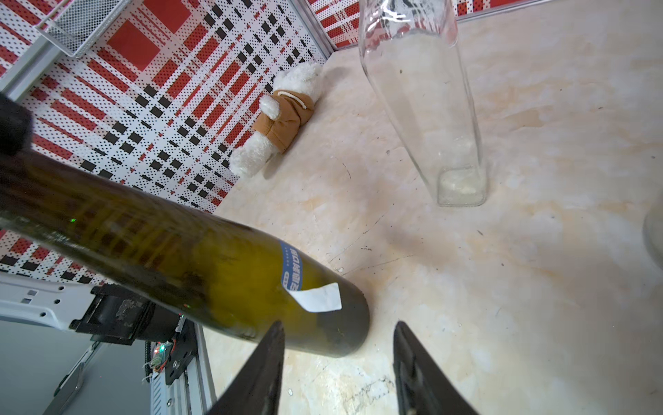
Measured only along the gripper's pointing direction, how far away from the fingertips is the blue label?
6.6 cm
How far do I shift left or right to line up with the blue label?
3.2 cm to the left
